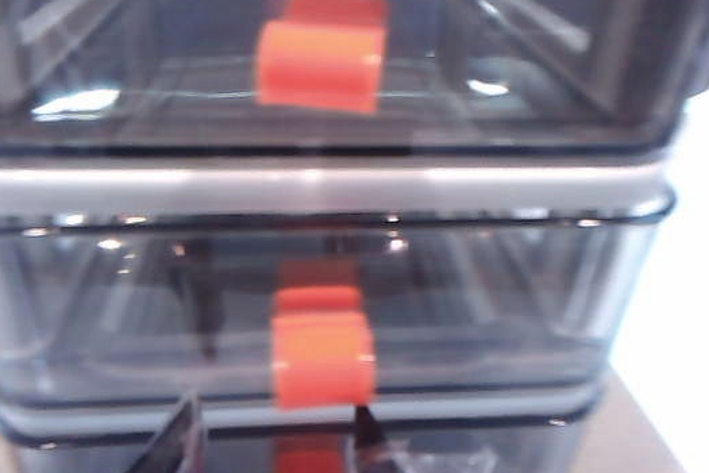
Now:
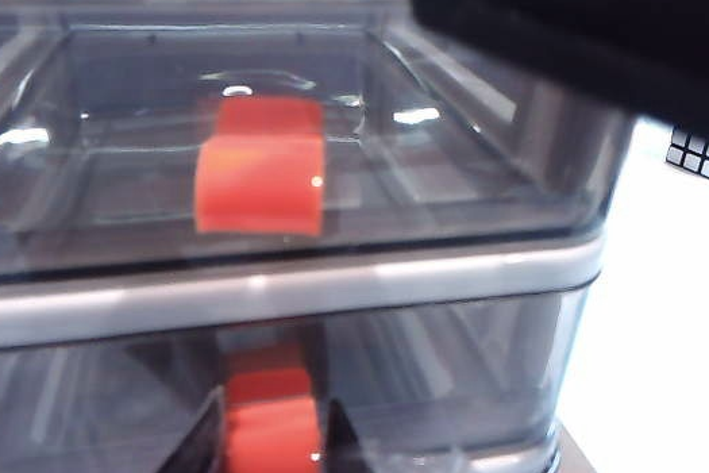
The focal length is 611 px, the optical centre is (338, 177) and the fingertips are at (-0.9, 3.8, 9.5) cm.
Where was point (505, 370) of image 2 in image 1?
[556, 308]
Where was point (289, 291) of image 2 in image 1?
[342, 186]
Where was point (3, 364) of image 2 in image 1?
[81, 255]
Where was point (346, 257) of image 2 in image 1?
[398, 158]
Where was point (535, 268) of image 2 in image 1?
[595, 184]
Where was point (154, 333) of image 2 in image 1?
[216, 225]
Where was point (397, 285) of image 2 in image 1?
[449, 190]
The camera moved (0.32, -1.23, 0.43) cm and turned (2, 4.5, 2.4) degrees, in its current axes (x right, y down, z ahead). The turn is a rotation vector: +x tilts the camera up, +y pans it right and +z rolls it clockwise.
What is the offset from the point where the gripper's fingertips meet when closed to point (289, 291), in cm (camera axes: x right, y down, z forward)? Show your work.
Match in image 1: (342, 186)
Lens distortion: small
With the camera's turn undone = (342, 186) rotated by (-2, -4.5, -2.4) degrees = (295, 208)
Disparity in y = 208 - 291 = -83 px
Pixels from centre = 208 - 177 = 31 px
Depth = (focal length * move down - pixels from centre * move ahead) / disparity = (611 * (-1.23) - 31 * 0.43) / (-83) = (-751.53 - 13.33) / (-83) = -764.86 / (-83) = 9.2 cm
Right of the camera = (x - centre x) * depth / focal length = (289 - 338) * 9.2 / 611 = -0.7 cm
Down from the camera = (y - centre y) * depth / focal length = (291 - 177) * 9.2 / 611 = 1.7 cm
From the fingertips = (right, down, depth) - fingertips = (-0.7, 1.7, 9.2) - (-0.9, 3.8, 9.5) = (0.2, -2.1, -0.3) cm
If I closed now, would that point be between the fingertips? no
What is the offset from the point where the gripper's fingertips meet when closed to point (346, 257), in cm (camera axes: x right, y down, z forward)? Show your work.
Match in image 1: (398, 158)
Lens distortion: small
With the camera's turn undone = (398, 158) rotated by (-2, -4.5, -2.4) degrees = (349, 178)
Disparity in y = 178 - 257 = -79 px
Pixels from centre = 178 - 177 = 1 px
Depth = (focal length * move down - pixels from centre * move ahead) / disparity = (611 * (-1.23) - 1 * 0.43) / (-79) = (-751.53 - 0.43) / (-79) = -751.96 / (-79) = 9.5 cm
Right of the camera = (x - centre x) * depth / focal length = (346 - 338) * 9.5 / 611 = 0.1 cm
Down from the camera = (y - centre y) * depth / focal length = (257 - 177) * 9.5 / 611 = 1.2 cm
From the fingertips = (right, down, depth) - fingertips = (0.1, 1.2, 9.5) - (-0.9, 3.8, 9.5) = (1.0, -2.6, 0.0) cm
If I closed now, would that point be between the fingertips? no
